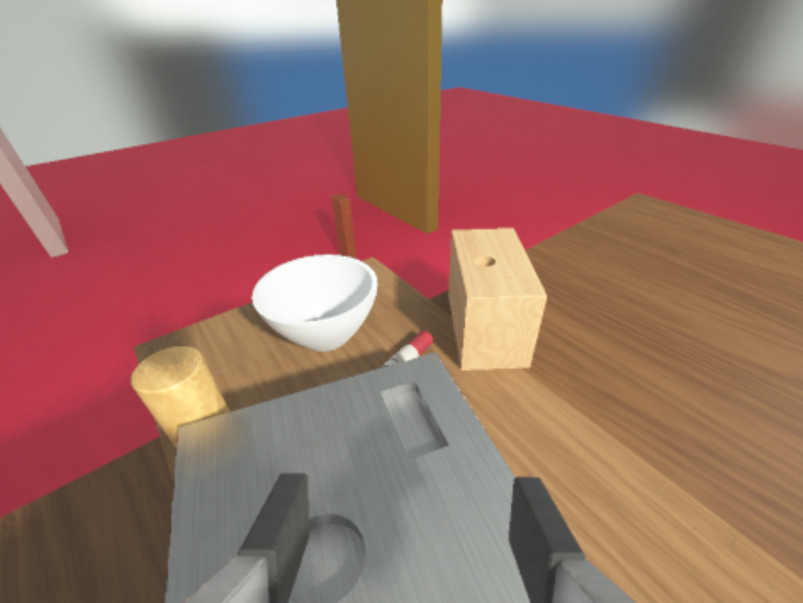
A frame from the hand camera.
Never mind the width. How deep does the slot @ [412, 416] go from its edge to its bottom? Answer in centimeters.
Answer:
0.9 centimeters
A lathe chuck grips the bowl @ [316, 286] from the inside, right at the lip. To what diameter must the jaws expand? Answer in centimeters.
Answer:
9.1 centimeters
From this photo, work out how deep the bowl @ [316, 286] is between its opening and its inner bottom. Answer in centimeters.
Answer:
4.9 centimeters
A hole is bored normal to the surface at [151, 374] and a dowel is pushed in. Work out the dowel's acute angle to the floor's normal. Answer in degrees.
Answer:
0°
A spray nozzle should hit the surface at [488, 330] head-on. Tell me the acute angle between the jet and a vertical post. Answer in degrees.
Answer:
90°
